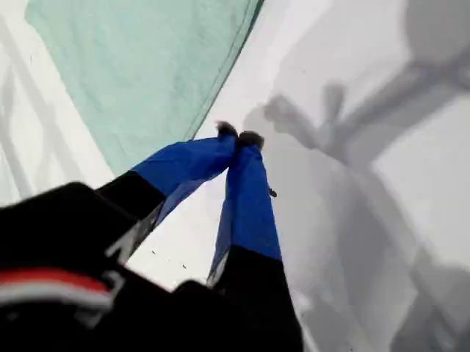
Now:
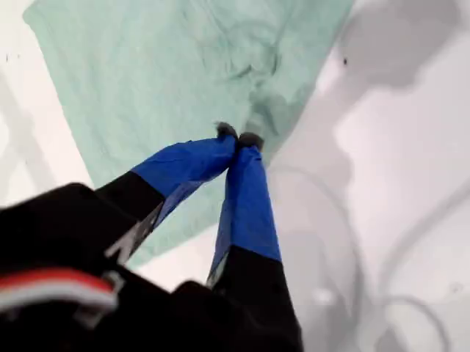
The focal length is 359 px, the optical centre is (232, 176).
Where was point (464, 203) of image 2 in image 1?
out of view
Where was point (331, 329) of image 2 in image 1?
[345, 270]
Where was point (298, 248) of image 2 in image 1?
[280, 168]
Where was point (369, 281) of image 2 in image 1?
[374, 182]
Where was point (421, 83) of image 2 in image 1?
out of view
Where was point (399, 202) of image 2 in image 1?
[383, 42]
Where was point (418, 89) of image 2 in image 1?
out of view
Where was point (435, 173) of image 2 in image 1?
out of view
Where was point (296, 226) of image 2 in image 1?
[270, 138]
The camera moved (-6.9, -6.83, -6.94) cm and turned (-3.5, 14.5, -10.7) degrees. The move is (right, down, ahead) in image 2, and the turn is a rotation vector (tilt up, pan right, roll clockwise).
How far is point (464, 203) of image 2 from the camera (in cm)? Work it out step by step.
Match in image 1: out of view, so can't triangulate
Depth by eye ~ 19.9 cm
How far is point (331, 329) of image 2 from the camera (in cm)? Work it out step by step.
Match in image 1: (345, 270)
Lens distortion: small
Corrected for the turn = (345, 270) rotated by (3.5, -14.5, 10.7) degrees = (234, 254)
Shift in x = 234 - 331 = -97 px
Pixels from centre = 234 - 232 = 2 px
Depth = (focal length * move right - pixels from centre * move ahead) / shift = (359 * (-6.9) - 2 * (-6.94)) / (-97) = (-2477.1 - (-13.88)) / (-97) = -2463.22 / (-97) = 25.4 cm
